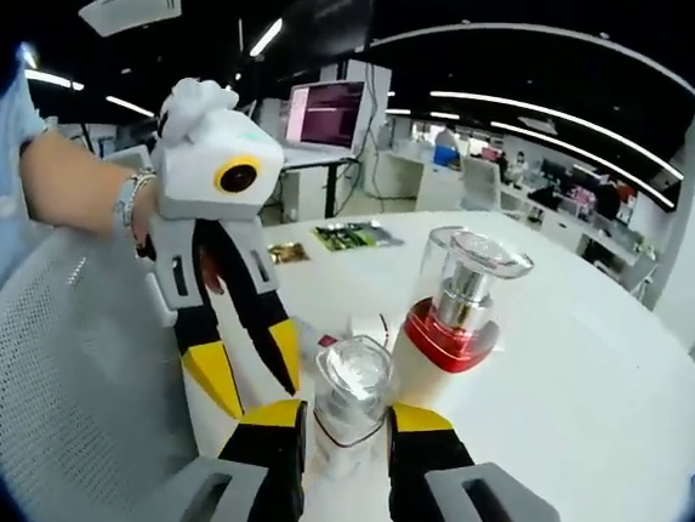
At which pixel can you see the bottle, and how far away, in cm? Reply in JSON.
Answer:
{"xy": [352, 395], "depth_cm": 8.2}

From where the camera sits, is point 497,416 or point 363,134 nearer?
point 497,416

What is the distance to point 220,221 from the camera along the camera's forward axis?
16.4 centimetres

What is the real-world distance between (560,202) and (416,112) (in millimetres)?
3588

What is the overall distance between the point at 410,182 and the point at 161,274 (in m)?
3.857

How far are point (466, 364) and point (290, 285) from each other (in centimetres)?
28.1

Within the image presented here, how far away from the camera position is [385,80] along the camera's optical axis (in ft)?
12.154

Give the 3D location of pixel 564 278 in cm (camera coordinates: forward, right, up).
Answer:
(49.2, 56.4, -2.8)

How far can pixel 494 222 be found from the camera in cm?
82.1

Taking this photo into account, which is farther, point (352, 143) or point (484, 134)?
point (484, 134)

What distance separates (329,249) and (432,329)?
35.8 centimetres

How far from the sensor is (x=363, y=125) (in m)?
0.665

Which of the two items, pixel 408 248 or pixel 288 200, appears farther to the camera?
pixel 288 200

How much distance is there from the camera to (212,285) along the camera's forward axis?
0.195 meters

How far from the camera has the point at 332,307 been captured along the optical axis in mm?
310

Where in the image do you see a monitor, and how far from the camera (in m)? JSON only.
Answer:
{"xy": [323, 113], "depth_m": 0.724}

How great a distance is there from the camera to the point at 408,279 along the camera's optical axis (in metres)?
0.385

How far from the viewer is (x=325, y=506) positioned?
4.37 inches

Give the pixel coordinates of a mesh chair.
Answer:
[52, 383]

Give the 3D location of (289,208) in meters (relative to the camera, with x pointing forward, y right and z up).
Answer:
(2.128, -0.493, 0.456)
